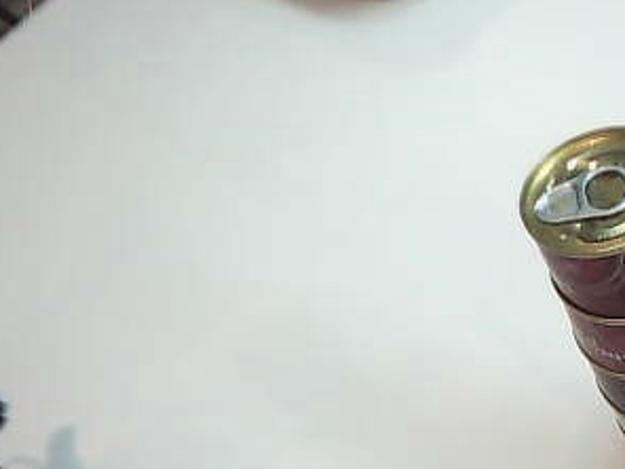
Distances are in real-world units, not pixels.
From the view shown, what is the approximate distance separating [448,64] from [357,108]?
0.072 m

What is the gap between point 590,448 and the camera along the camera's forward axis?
0.440 m

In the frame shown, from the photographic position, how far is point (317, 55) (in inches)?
29.33

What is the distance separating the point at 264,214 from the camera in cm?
65.8

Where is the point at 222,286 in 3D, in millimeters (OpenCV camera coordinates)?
(-57, 33, 633)

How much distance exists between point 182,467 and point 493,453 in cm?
18.5

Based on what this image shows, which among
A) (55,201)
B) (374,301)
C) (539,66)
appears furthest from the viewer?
(55,201)

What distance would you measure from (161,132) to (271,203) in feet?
0.521

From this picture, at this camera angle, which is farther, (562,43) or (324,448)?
(562,43)

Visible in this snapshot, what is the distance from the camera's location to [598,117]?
566 millimetres

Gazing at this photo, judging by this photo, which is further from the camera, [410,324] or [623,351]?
[410,324]

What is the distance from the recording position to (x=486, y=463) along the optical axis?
0.463m

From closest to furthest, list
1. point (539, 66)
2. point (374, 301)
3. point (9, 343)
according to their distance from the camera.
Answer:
1. point (374, 301)
2. point (539, 66)
3. point (9, 343)

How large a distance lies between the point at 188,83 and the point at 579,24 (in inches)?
12.99

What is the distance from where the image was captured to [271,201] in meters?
0.662

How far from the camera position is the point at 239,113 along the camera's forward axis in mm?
745

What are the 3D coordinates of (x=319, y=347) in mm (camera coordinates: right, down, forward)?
(5, 65, 561)

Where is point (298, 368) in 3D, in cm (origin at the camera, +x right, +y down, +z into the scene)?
(-0.7, 7.7, 56.0)

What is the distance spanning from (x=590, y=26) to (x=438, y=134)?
126 mm

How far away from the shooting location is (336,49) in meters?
0.737

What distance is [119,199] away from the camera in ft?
2.453

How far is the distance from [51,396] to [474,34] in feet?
1.214

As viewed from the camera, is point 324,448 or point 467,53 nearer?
point 324,448
